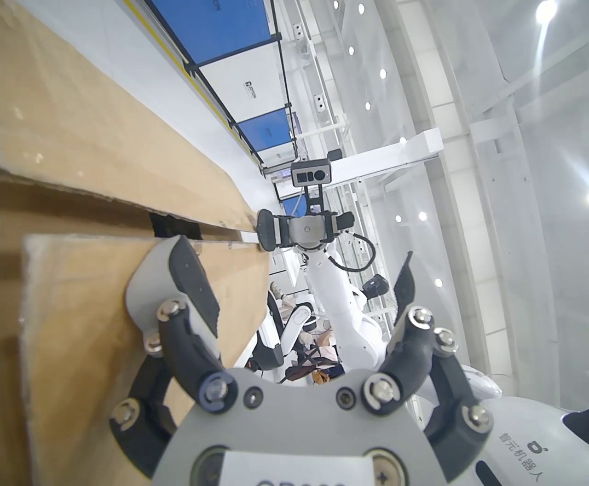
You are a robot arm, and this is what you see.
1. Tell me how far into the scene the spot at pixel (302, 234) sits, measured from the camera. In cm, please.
Estimated at 33.8 centimetres.
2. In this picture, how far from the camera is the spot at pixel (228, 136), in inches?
Approximately 143.0 inches.
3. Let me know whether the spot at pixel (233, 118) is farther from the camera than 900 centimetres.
no
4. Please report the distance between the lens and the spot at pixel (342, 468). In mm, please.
46 millimetres, roughly.
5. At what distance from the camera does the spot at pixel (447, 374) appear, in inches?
It's 2.8 inches away.
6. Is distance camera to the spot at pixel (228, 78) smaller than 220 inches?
yes
